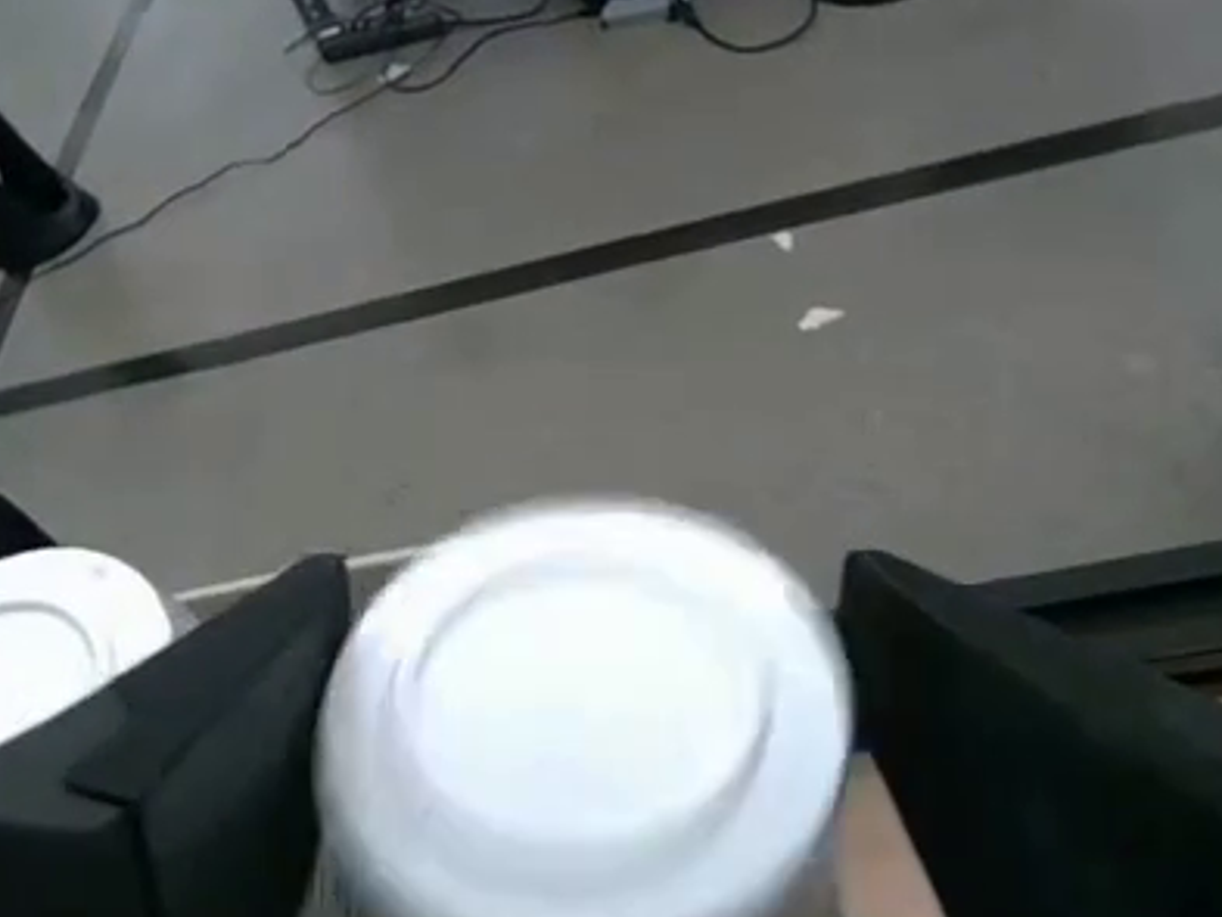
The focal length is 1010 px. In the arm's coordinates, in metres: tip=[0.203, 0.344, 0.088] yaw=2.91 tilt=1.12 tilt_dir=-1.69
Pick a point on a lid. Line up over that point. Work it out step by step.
Lid: at (393, 797)
Going straight down, the gripper lands at: (586, 608)
Gap right in the image ≈ -0.017 m
Gap up in the image ≈ -0.025 m
Image right, in the arm's axes = (cos(yaw), sin(yaw)) = (cos(2.91), sin(2.91)) = (-0.973, 0.230)
Image up, in the arm's axes = (-sin(yaw), cos(yaw)) = (-0.230, -0.973)
Move = gap right × image right + gap up × image up = -0.017 × (-0.973, 0.230) + (-0.025) × (-0.230, -0.973) = (0.022, 0.020) m
Goal = tip + move = (0.203, 0.344) + (0.022, 0.020) = (0.225, 0.364) m
Distance to move = √(0.022² + 0.020²) = 0.030 m
Lined up before the move (within 0.02 m)? 0.030 ≥ 0.02, so no
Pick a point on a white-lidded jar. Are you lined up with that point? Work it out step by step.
White-lidded jar: at (579, 704)
Going straight down, the gripper lands at: (586, 608)
Gap right in the image ≈ 0.000 m
Gap up in the image ≈ -0.017 m
Image right, in the arm's axes = (cos(yaw), sin(yaw)) = (cos(2.91), sin(2.91)) = (-0.973, 0.230)
Image up, in the arm's axes = (-sin(yaw), cos(yaw)) = (-0.230, -0.973)
Move = gap right × image right + gap up × image up = 0.000 × (-0.973, 0.230) + (-0.017) × (-0.230, -0.973) = (0.004, 0.017) m
Goal = tip + move = (0.203, 0.344) + (0.004, 0.017) = (0.207, 0.361) m
Distance to move = √(0.004² + 0.017²) = 0.017 m
Lined up (within 0.02 m)? 0.017 < 0.02, so yes
